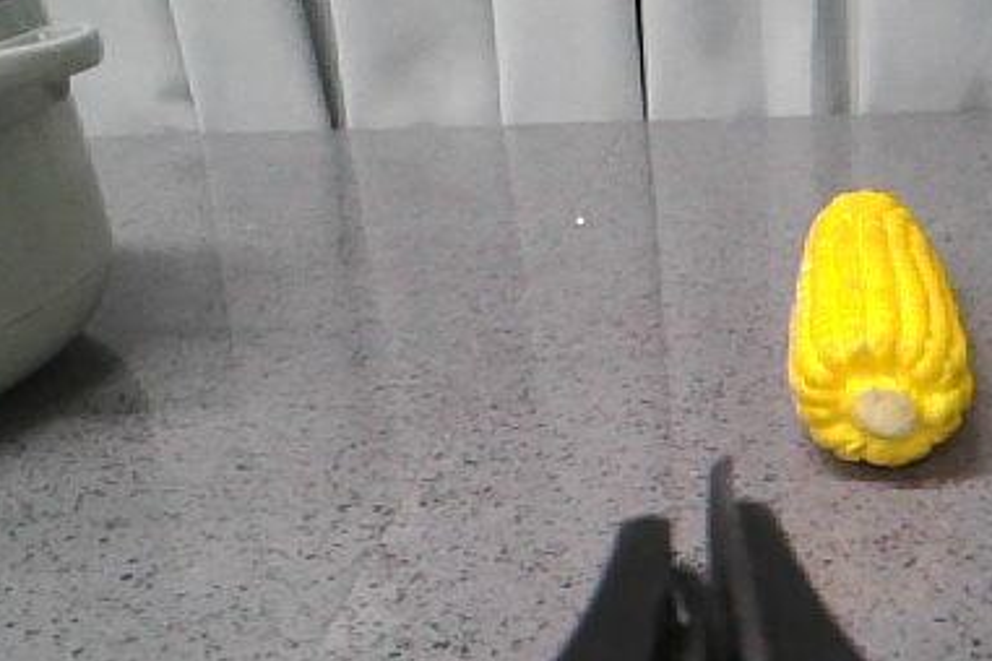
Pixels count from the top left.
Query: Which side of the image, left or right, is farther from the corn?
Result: Left
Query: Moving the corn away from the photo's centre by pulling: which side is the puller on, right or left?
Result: Right
